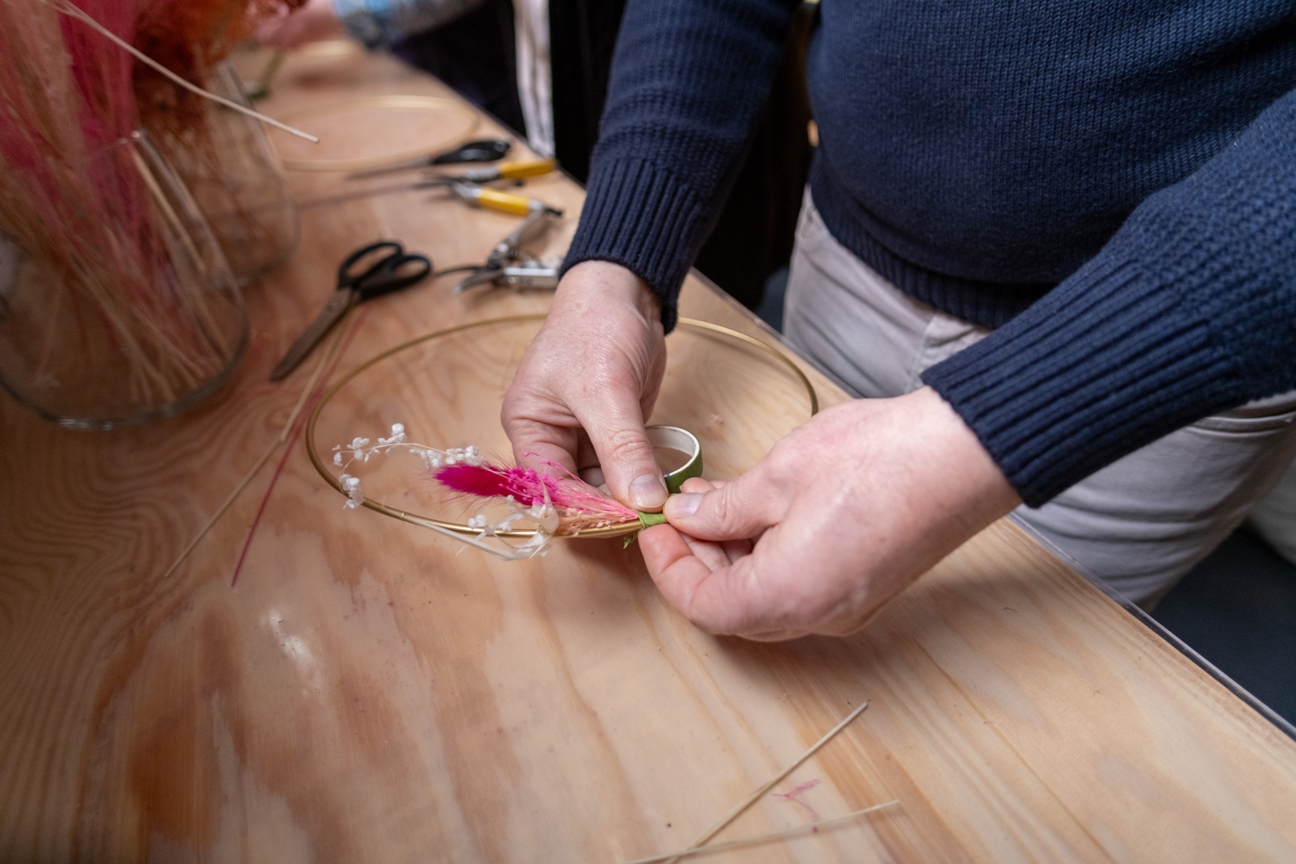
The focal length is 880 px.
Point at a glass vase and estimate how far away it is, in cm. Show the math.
Location: (231, 176)
Opposite edges: (187, 94), (272, 267)
Apparent size = sqrt((272 - 187)**2 + (267 - 94)**2) = 193 px
Actual size ~ 15.1 cm
Depth = focal length * actual size / apparent size = 880 * 15.1 / 193 = 68.8 cm
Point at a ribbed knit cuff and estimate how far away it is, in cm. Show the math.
Location: (1086, 377)
Opposite edges: (967, 421), (1208, 333)
Apparent size = sqrt((1208 - 967)**2 + (421 - 333)**2) = 257 px
Actual size ~ 11.0 cm
Depth = focal length * actual size / apparent size = 880 * 11.0 / 257 = 37.7 cm
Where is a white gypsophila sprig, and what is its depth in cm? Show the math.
Location: (439, 460)
Opposite edges: (338, 444), (551, 538)
Apparent size = sqrt((551 - 338)**2 + (538 - 444)**2) = 233 px
Actual size ~ 12.7 cm
Depth = focal length * actual size / apparent size = 880 * 12.7 / 233 = 48.0 cm
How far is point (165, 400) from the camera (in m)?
0.57
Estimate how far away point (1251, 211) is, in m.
0.36
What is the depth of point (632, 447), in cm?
47.0
